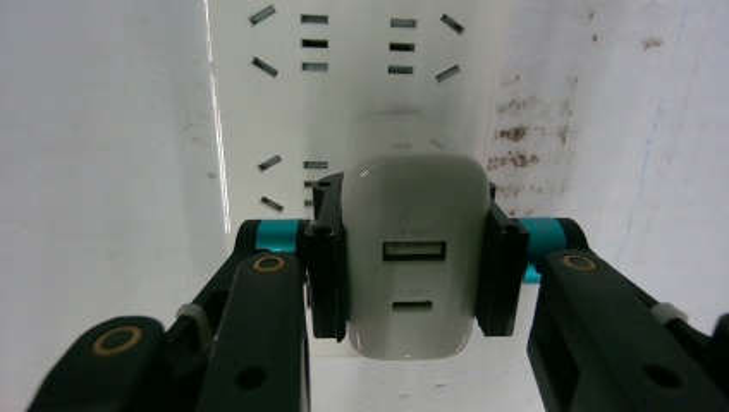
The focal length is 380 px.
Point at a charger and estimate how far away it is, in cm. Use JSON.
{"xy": [413, 184], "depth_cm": 7.9}
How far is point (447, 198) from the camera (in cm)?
8.1
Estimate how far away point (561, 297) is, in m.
0.067
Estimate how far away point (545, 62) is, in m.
0.140
